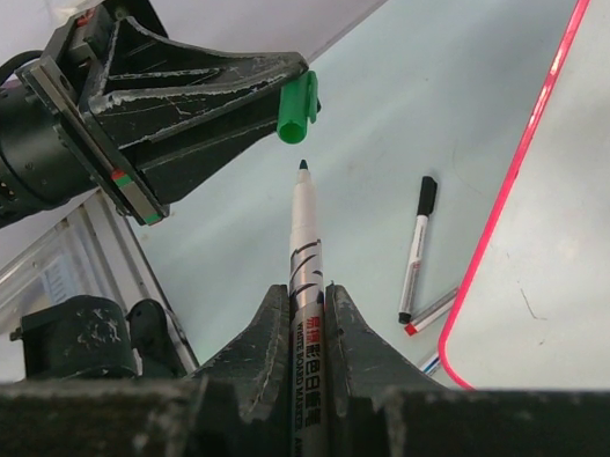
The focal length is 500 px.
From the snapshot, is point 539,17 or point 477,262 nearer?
point 477,262

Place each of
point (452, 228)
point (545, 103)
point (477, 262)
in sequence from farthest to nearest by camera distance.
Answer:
point (452, 228) → point (477, 262) → point (545, 103)

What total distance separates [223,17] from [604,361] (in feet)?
1.750

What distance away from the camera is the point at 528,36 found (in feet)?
1.657

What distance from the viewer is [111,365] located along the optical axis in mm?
361

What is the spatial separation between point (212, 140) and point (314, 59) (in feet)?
1.523

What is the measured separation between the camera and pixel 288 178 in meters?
0.544

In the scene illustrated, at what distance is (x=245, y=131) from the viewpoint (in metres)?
0.207

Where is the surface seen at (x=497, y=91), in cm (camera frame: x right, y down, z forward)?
(18.9, -13.4, 48.8)

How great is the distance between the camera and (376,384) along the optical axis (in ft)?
0.250

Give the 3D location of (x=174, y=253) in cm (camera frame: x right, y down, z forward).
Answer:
(-14.6, 2.8, 55.8)

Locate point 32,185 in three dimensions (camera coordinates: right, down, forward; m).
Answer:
(-0.123, -0.019, 0.226)

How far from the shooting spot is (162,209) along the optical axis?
22.2 centimetres

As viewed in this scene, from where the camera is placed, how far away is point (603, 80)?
0.246 meters

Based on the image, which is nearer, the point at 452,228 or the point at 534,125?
the point at 534,125

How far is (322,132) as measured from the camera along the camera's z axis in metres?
0.557

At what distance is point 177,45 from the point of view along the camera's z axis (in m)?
0.231

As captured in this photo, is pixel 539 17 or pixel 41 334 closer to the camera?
pixel 41 334

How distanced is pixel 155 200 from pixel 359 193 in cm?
30.3

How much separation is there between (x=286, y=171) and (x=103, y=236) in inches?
9.83

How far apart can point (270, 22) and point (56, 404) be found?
2.163 ft

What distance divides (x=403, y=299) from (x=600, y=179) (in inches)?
7.60

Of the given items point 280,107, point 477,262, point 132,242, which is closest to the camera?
point 280,107
